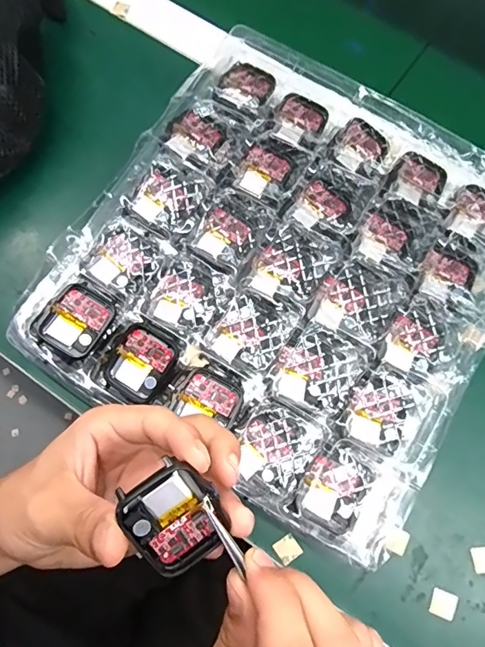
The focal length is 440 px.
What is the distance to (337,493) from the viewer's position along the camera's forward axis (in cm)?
26.1

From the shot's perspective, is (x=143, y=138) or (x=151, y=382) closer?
(x=151, y=382)

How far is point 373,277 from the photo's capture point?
29.6cm

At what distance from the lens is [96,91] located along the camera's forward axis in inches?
15.86

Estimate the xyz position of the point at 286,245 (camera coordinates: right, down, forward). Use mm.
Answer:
(29, -51, 298)

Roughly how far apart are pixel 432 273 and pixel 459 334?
0.044 meters

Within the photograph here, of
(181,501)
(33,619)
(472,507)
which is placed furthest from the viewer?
(33,619)

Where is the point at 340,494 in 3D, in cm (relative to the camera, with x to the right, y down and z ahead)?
(5.7, 10.1, 26.0)

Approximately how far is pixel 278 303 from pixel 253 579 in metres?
0.164

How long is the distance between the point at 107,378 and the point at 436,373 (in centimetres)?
20.6

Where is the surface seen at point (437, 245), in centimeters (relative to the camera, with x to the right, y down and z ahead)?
(12.9, -5.1, 30.7)

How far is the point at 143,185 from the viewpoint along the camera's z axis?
31.3 cm

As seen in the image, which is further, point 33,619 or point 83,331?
point 33,619

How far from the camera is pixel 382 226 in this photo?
0.309m

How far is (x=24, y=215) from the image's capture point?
361 millimetres

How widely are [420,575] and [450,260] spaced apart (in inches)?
8.32

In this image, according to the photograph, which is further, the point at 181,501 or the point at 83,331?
the point at 83,331

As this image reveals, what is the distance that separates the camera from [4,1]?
1.092 ft

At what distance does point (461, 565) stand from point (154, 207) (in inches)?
12.67

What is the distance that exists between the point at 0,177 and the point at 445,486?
403mm

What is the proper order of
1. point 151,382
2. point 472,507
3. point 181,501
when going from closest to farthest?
point 181,501
point 151,382
point 472,507

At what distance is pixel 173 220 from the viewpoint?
305mm

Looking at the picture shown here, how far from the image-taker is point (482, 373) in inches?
13.36
